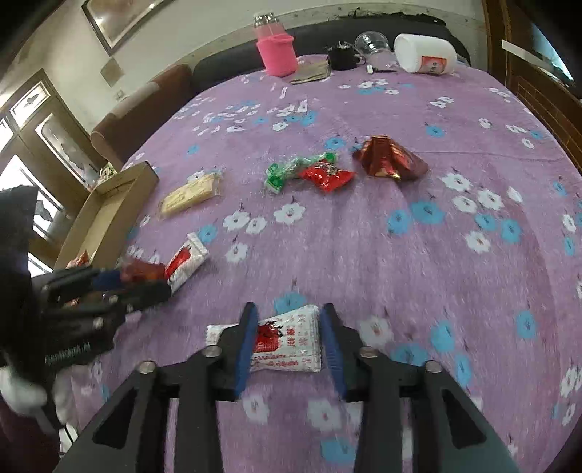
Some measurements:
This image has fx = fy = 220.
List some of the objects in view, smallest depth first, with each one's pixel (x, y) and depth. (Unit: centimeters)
white red candy packet: [290, 341]; 11.5 cm
red foil wrapped candy: [379, 155]; 15.5 cm
white red candy packet: [192, 253]; 17.8 cm
green wrapped candy: [277, 174]; 19.2 cm
yellow wrapped snack bar: [200, 190]; 22.3 cm
cardboard box: [101, 228]; 29.4 cm
brown sofa: [123, 131]; 95.0 cm

